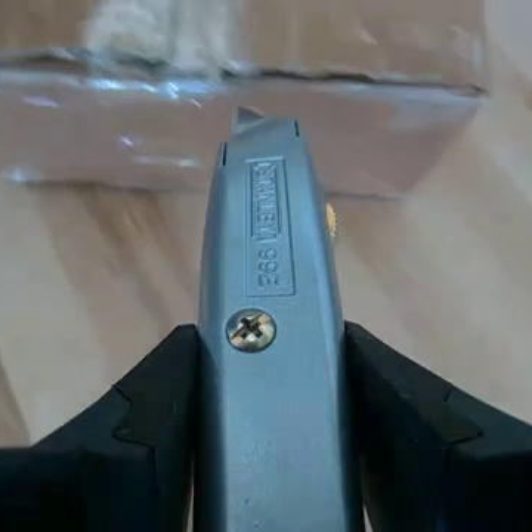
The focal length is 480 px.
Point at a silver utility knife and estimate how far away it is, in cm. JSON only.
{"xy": [277, 481], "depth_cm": 7.9}
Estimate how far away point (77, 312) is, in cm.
23.7
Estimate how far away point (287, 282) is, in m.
0.099
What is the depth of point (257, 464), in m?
0.081
